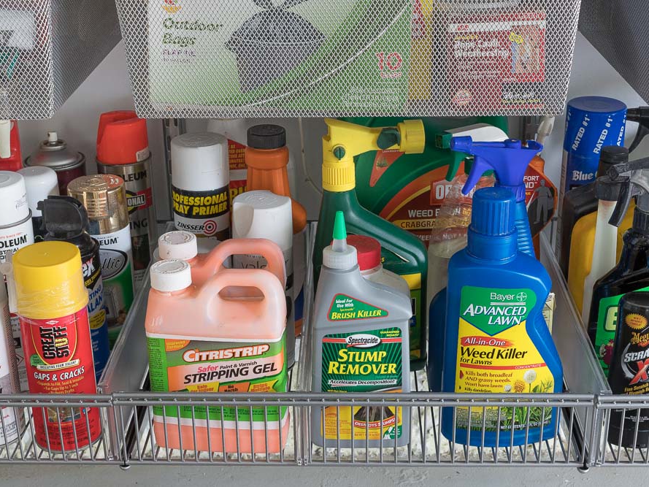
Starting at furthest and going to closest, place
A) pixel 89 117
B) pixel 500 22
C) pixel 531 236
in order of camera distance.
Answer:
pixel 89 117, pixel 531 236, pixel 500 22

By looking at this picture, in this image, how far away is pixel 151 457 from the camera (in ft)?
2.94

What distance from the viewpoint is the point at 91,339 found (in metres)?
0.94

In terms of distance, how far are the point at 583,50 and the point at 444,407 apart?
60cm

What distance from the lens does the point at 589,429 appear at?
0.85 meters

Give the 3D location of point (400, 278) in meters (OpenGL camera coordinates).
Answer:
(0.09, -0.04, -0.95)

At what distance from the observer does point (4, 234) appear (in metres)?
0.91

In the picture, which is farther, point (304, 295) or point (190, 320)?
point (304, 295)

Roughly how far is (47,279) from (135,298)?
0.21m

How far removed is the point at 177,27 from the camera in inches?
32.7

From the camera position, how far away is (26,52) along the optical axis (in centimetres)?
82

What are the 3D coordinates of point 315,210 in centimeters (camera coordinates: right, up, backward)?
(-1, 5, -128)

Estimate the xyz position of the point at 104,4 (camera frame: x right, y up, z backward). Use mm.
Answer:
(-265, 287, -972)

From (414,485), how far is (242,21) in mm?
554

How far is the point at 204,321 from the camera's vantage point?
2.73 feet

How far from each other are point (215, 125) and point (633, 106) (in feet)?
2.06

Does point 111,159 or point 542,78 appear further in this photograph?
point 111,159

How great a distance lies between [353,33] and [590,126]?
43 centimetres

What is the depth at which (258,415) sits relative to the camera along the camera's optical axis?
0.87 meters

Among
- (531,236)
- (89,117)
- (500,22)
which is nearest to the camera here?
(500,22)

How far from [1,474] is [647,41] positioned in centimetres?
88

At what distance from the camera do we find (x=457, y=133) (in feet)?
3.35

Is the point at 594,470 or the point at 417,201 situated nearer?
the point at 594,470
